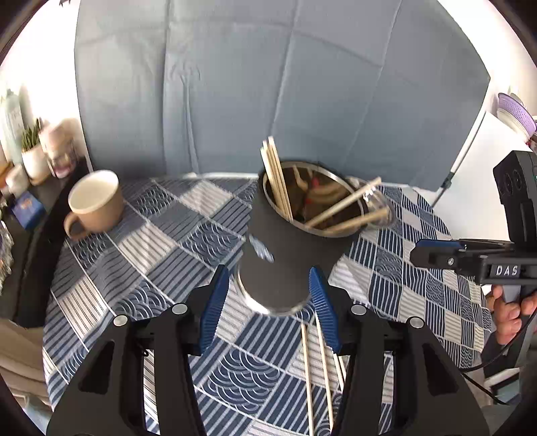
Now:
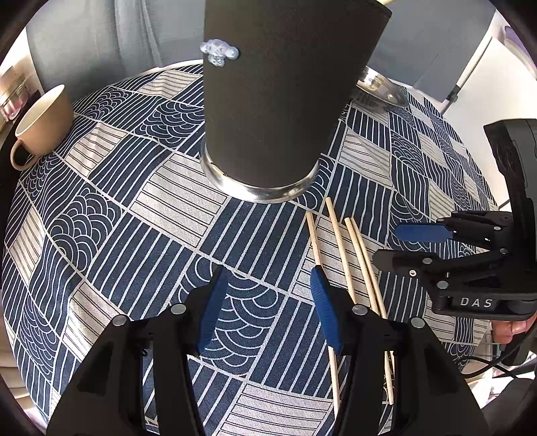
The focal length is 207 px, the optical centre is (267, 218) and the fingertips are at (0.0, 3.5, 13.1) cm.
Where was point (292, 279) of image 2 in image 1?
[289, 363]
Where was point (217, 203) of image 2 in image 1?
[245, 315]
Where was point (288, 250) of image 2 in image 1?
[287, 346]
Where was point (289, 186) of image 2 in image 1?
[292, 305]
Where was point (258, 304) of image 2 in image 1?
[267, 377]
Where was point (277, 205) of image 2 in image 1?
[282, 317]
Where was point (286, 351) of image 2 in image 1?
[282, 404]
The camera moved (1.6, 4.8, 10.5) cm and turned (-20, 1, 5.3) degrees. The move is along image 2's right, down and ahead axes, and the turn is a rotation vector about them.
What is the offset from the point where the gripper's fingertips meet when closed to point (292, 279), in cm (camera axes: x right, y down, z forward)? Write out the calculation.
Match in image 1: (289, 363)
Lens distortion: too large to triangulate
Depth by eye ~ 14.9 cm
Right of the camera ~ 1.9 cm
Down from the camera ~ 4.6 cm
From the fingertips = (right, down, depth) - fingertips = (1.9, 4.6, 14.9) - (0.0, 3.5, 13.1) = (1.9, 1.1, 1.8) cm
Between the fingers? maybe
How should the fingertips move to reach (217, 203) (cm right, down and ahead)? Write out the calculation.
Match in image 1: (245, 315)
Lens distortion: too large to triangulate
Depth by eye ~ 16.6 cm
Right of the camera = (x - centre x) * depth / focal length = (217 - 267) * 16.6 / 207 = -4.0 cm
Down from the camera = (y - centre y) * depth / focal length = (203 - 218) * 16.6 / 207 = -1.2 cm
From the fingertips = (right, down, depth) - fingertips = (-4.0, -1.2, 16.6) - (0.0, 3.5, 13.1) = (-4.0, -4.7, 3.5) cm
Between the fingers? no
